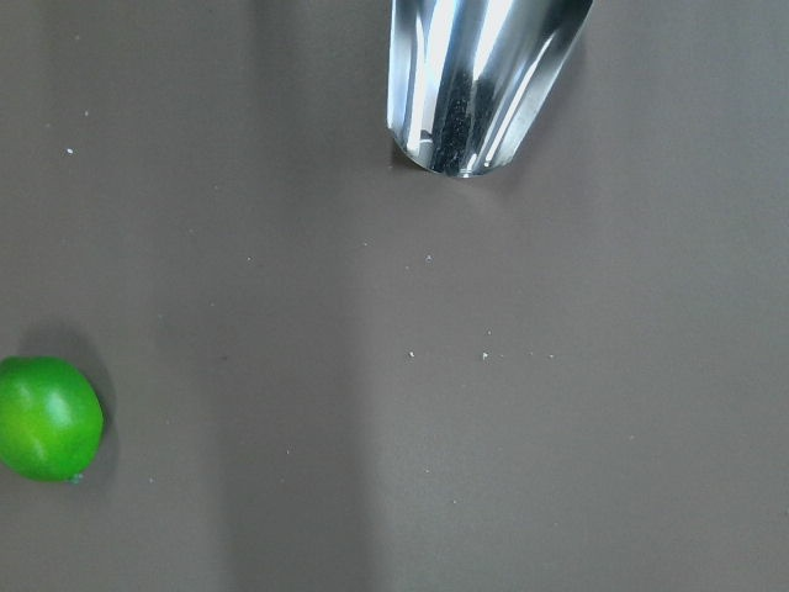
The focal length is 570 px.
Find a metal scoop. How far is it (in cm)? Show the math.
Location: (480, 73)
Edges: (387, 88), (551, 88)
Size in the image = 551 - 387 = 164 px
Actual size ~ 8.2 cm
Distance = focal length * actual size / size in the image = 570 * 8.2 / 164 = 28.5 cm
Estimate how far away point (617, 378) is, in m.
0.315
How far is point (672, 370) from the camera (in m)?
0.313
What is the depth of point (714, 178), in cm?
30.5
